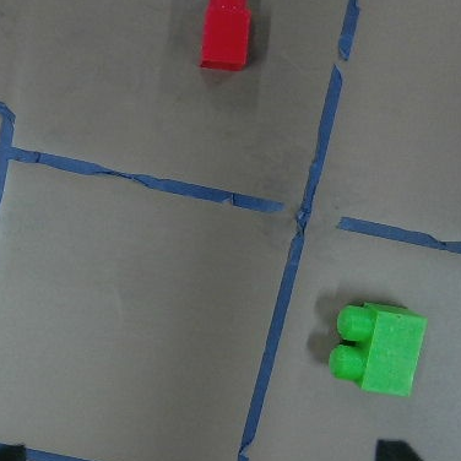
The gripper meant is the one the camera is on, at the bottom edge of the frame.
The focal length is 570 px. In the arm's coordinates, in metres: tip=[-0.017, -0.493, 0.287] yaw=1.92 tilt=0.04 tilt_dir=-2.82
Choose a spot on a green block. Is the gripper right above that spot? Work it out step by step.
Green block: pixel (378, 353)
Where the gripper would land: (171, 294)
Offset right in the picture ~ 0.153 m
Offset up in the picture ~ -0.043 m
Picture right, in the arm's axes = (cos(yaw), sin(yaw)) = (cos(1.92), sin(1.92)) = (-0.342, 0.940)
Picture up, in the arm's axes = (-sin(yaw), cos(yaw)) = (-0.940, -0.342)
Move = offset right * picture right + offset up * picture up = 0.153 * (-0.342, 0.940) + (-0.043) * (-0.940, -0.342) = (-0.012, 0.159) m
Goal = tip + move = (-0.017, -0.493) + (-0.012, 0.159) = (-0.029, -0.334) m
Length of the move = sqrt((-0.012)**2 + 0.159**2) = 0.159 m
Lined up (within 0.02 m)? 0.159 >= 0.02, so no
